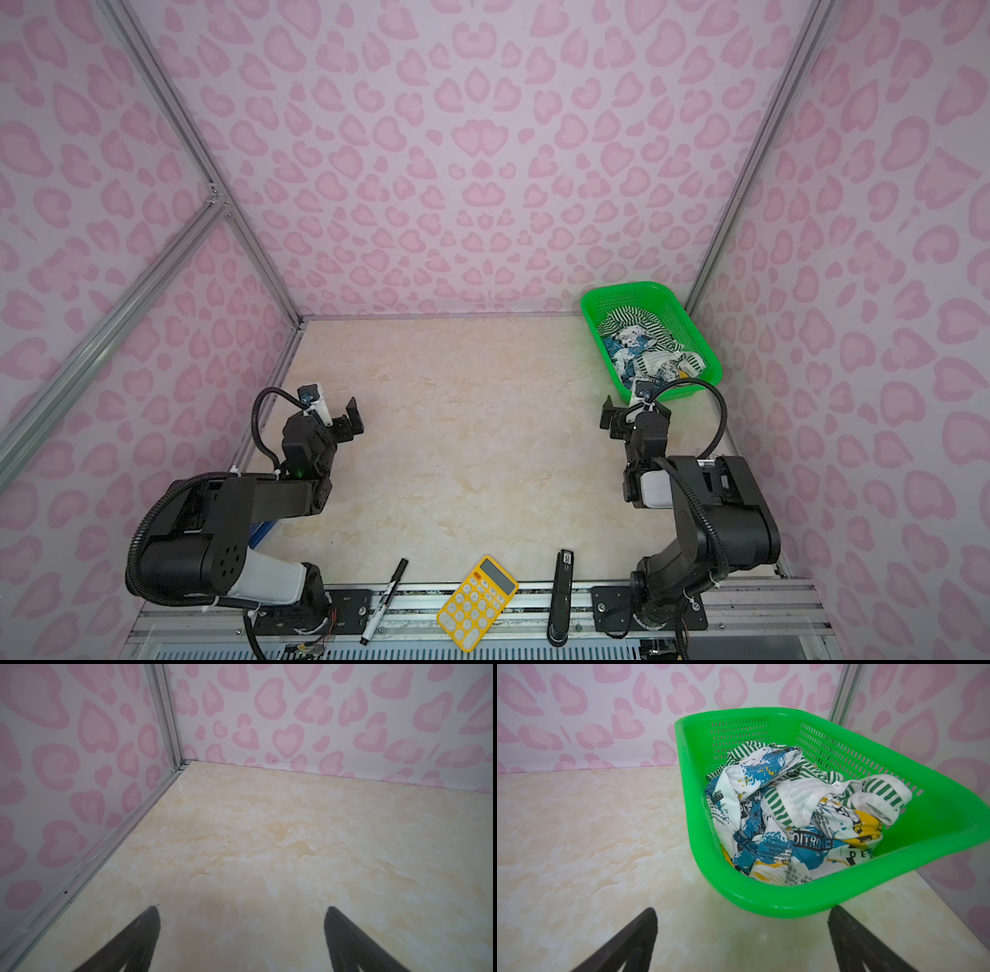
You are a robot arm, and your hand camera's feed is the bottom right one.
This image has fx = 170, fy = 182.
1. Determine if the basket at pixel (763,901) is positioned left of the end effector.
no
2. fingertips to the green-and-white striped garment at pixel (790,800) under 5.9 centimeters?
no
